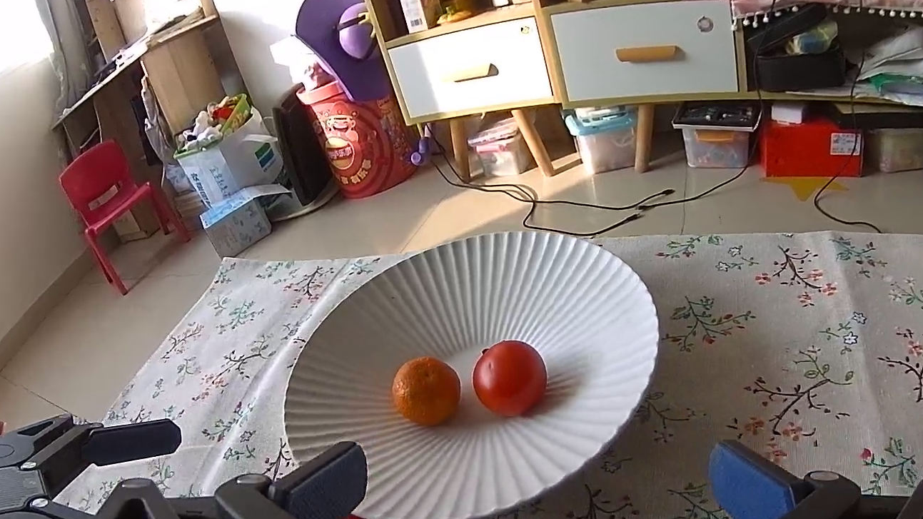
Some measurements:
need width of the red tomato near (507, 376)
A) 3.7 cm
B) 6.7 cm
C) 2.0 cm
A

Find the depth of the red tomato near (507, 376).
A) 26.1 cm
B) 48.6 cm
A

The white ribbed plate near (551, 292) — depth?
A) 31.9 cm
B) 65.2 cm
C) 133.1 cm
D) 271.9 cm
A

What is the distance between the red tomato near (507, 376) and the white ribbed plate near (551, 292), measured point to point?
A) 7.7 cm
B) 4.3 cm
A

